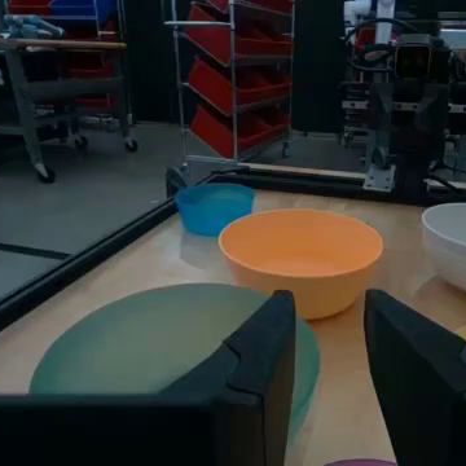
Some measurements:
The camera is separated from the green bowl located at (177, 356) by 32 centimeters.
With the gripper as reference, the green bowl located at (177, 356) sits to the left.
To face the green bowl located at (177, 356) head-on, the arm should shift in its camera frame down.
